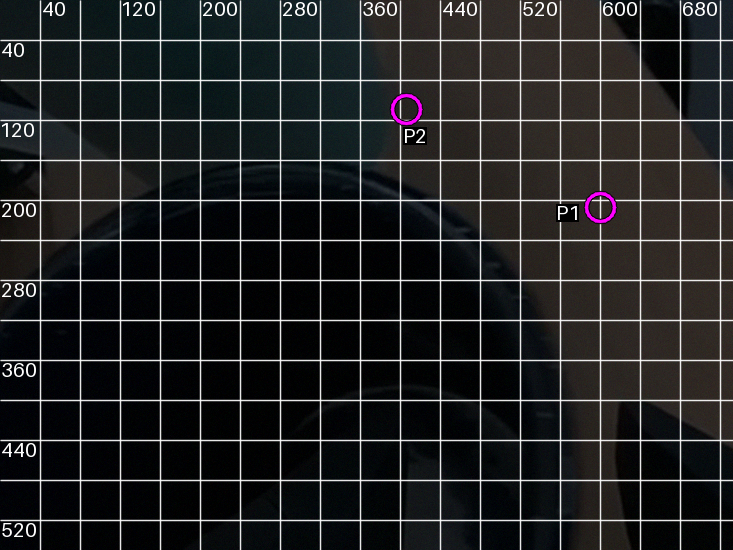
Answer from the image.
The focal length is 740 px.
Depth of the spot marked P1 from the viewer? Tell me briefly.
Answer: The depth is 20.0 centimeters.
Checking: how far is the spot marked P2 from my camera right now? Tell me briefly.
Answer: Approximately 23.9 centimeters.
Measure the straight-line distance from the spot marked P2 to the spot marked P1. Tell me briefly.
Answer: 7.4 centimeters or so.
